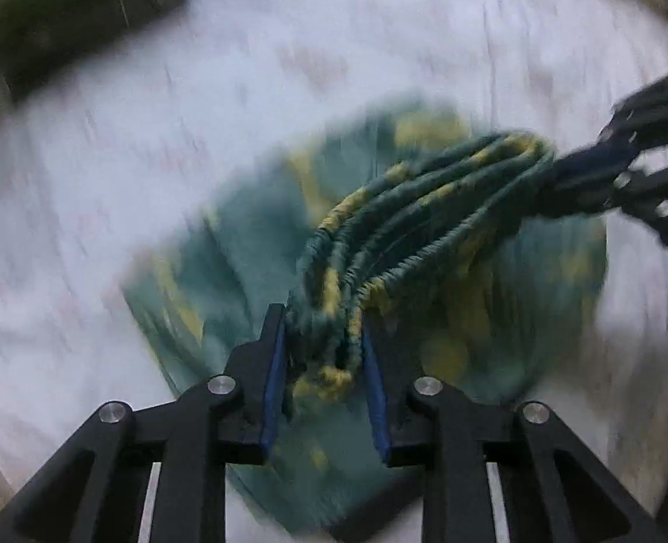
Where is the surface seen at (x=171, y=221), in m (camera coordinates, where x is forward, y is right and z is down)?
(0.240, -0.117, -0.034)

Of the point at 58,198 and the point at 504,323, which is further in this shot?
the point at 58,198

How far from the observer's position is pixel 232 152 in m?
0.26

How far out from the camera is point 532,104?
28.3 centimetres

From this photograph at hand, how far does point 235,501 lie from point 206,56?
0.38m

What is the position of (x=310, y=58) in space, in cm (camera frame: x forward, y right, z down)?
(29.8, -2.1, -19.8)

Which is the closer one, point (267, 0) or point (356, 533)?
point (356, 533)

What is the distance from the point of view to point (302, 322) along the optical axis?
0.11 meters

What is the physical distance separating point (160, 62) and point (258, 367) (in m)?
0.35

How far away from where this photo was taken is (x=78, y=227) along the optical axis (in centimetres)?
23.3

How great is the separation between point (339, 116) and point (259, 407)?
25.5 cm

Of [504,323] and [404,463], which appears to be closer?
[404,463]

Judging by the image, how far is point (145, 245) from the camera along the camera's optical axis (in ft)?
0.76

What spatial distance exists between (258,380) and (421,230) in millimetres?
78

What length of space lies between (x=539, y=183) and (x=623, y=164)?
0.143 feet

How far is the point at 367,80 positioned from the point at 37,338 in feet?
1.15

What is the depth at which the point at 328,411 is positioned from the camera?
0.19m

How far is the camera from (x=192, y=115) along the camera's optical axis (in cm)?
27.3

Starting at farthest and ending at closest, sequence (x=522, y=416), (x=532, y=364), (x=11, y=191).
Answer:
(x=11, y=191)
(x=532, y=364)
(x=522, y=416)

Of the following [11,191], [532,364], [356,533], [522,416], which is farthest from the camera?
[11,191]

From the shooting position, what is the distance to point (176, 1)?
30.0cm

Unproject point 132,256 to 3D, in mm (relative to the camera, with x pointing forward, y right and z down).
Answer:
(229, -143, -8)

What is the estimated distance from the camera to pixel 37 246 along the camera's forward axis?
0.23 metres
